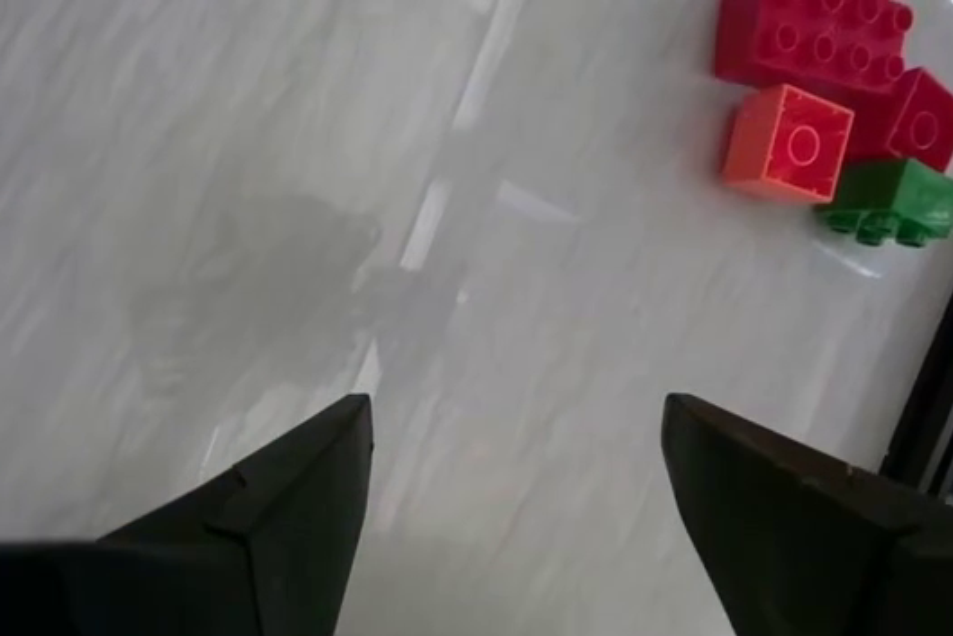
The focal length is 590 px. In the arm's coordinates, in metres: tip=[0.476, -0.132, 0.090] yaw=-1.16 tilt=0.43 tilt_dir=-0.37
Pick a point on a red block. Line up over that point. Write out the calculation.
Red block: pixel (822, 45)
Spot straight below the gripper: (400, 367)
Offset right in the image: about 0.139 m
Offset up in the image: about 0.109 m
Image right, in the arm's axes = (cos(yaw), sin(yaw)) = (cos(-1.16), sin(-1.16)) = (0.399, -0.917)
Image up, in the arm's axes = (-sin(yaw), cos(yaw)) = (0.917, 0.399)
Move = offset right * image right + offset up * image up = 0.139 * (0.399, -0.917) + 0.109 * (0.917, 0.399) = (0.155, -0.084) m
Goal = tip + move = (0.476, -0.132) + (0.155, -0.084) = (0.631, -0.216) m
Length of the move = sqrt(0.155^2 + (-0.084)^2) = 0.176 m
Lined up to begin with (within 0.02 m)? 0.176 >= 0.02, so no
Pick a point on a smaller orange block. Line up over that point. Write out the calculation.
Smaller orange block: pixel (793, 127)
Spot straight below the gripper: (400, 367)
Offset right in the image: about 0.132 m
Offset up in the image: about 0.082 m
Image right, in the arm's axes = (cos(yaw), sin(yaw)) = (cos(-1.16), sin(-1.16)) = (0.399, -0.917)
Image up, in the arm's axes = (-sin(yaw), cos(yaw)) = (0.917, 0.399)
Move = offset right * image right + offset up * image up = 0.132 * (0.399, -0.917) + 0.082 * (0.917, 0.399) = (0.128, -0.088) m
Goal = tip + move = (0.476, -0.132) + (0.128, -0.088) = (0.604, -0.220) m
Length of the move = sqrt(0.128^2 + (-0.088)^2) = 0.155 m
Lined up to begin with (within 0.02 m)? 0.155 >= 0.02, so no
